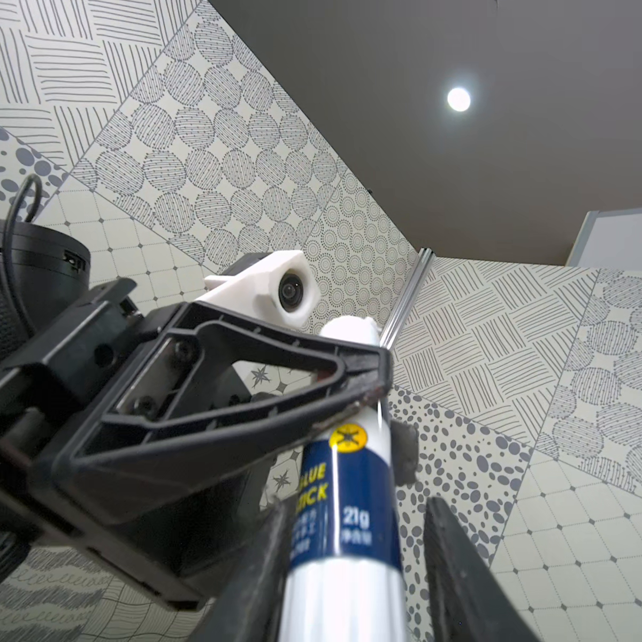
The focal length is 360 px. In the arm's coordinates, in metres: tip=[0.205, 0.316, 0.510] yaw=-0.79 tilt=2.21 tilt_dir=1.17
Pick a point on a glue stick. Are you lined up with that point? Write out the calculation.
Glue stick: at (349, 499)
Spot straight below the gripper: (356, 519)
Error right in the image ≈ -0.006 m
Error up in the image ≈ -0.021 m (measured parallel to the ground, though from here the point appears above the landing spot)
Image right, in the arm's axes = (cos(yaw), sin(yaw)) = (cos(-0.79), sin(-0.79)) = (0.704, -0.710)
Image up, in the arm's axes = (-sin(yaw), cos(yaw)) = (0.710, 0.704)
Move = error right × image right + error up × image up = -0.006 × (0.704, -0.710) + (-0.021) × (0.710, 0.704) = (-0.019, -0.011) m
New position = tip + move = (0.205, 0.316) + (-0.019, -0.011) = (0.186, 0.305) m
Distance to move = √((-0.019)² + (-0.011)²) = 0.022 m
Lined up (within 0.02 m)? 0.022 ≥ 0.02, so no
